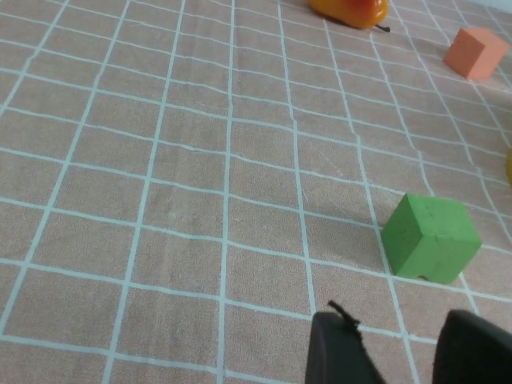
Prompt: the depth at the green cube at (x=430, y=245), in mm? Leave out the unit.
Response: 259

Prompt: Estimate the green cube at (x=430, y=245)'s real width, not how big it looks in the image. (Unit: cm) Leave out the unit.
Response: 5.1

